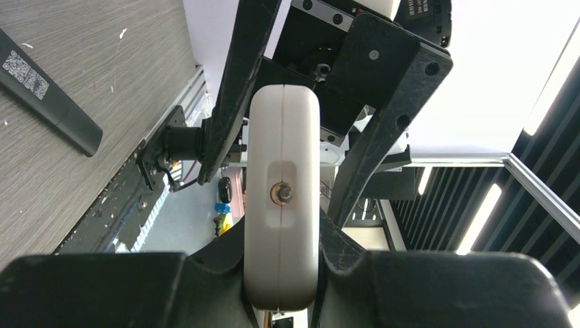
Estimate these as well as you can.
Looking at the white remote control located at (284,198) and the surface at (536,98), what sits nearer the lens is the white remote control located at (284,198).
The distance from the surface at (427,190) to the white remote control located at (284,198) is 3.96 m.
Measured from the camera, the surface at (30,197) is 0.27 m away.
Comparing the surface at (541,141) and the surface at (493,228), the smaller distance from the camera belongs to the surface at (541,141).
In the depth comparison of the surface at (576,154) and the surface at (427,190), the closer one is the surface at (576,154).
